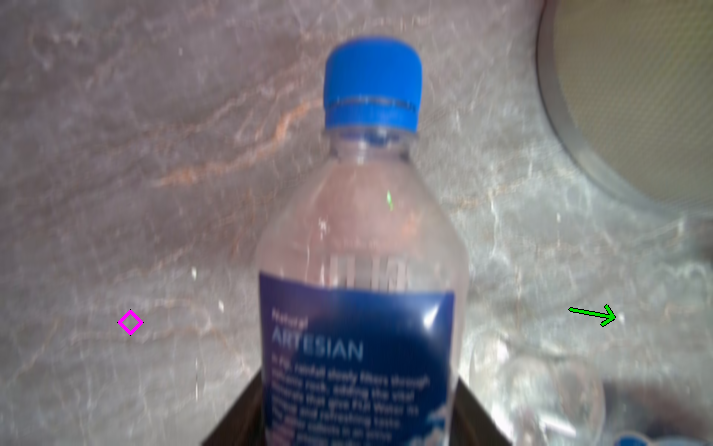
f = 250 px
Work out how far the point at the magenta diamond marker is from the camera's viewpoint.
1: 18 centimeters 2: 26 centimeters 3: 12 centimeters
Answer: 1
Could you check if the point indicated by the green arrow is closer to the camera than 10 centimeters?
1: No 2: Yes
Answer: 1
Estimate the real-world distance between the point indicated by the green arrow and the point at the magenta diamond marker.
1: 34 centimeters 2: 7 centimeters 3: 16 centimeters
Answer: 1
